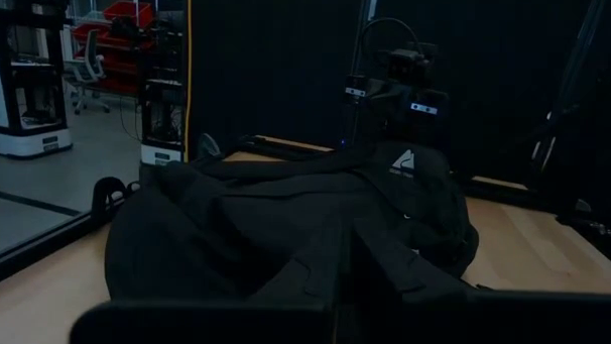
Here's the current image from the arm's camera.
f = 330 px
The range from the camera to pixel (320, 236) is 8cm.
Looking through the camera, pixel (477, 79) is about 101cm away.
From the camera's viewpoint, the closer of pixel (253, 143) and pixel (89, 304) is pixel (89, 304).
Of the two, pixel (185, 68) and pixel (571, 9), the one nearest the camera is pixel (571, 9).
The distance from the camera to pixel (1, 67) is 269cm.
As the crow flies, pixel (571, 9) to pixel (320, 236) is 119cm.
